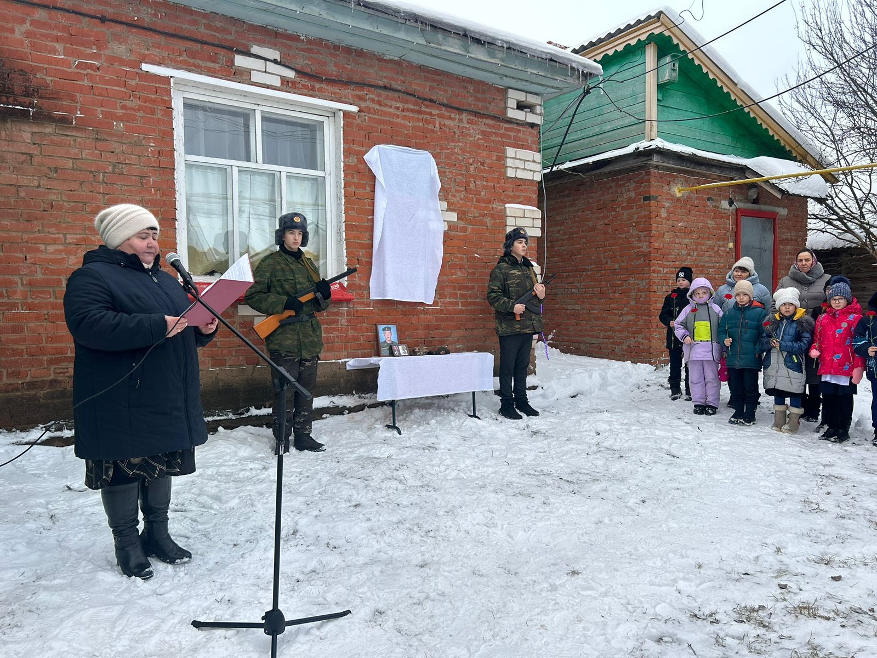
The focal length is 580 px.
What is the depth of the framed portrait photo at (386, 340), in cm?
591.8
